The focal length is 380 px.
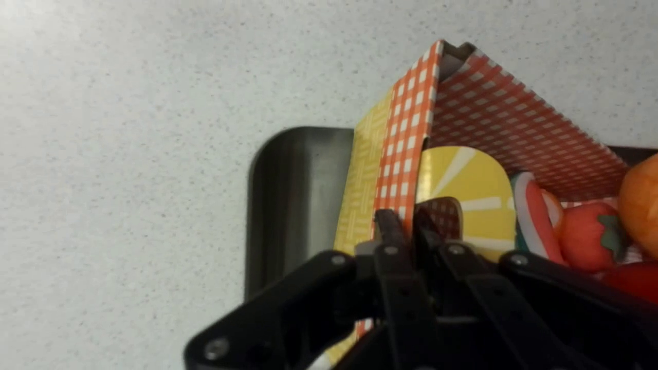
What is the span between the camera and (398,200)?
0.545 feet

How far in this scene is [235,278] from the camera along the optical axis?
29.4 cm

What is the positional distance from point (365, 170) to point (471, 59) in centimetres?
8.7

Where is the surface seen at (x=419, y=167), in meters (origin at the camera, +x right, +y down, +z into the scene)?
(0.036, -0.008, 0.154)

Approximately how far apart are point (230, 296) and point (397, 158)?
191 mm

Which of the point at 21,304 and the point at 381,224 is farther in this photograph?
the point at 21,304

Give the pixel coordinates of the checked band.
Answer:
[403,139]

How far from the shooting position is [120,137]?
28.6cm

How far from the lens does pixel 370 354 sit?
85mm

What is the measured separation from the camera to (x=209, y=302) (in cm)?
29.9

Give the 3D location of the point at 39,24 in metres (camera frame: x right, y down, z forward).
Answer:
(-0.215, -0.119, 0.279)

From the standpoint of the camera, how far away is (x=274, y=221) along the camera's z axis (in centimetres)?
29.3

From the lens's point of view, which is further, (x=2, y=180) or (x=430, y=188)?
(x=2, y=180)

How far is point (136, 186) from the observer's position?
0.952 feet

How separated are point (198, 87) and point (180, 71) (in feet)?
0.056

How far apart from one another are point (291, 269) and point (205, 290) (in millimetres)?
69

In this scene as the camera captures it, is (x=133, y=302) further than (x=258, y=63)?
Yes

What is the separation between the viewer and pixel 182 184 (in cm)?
28.7
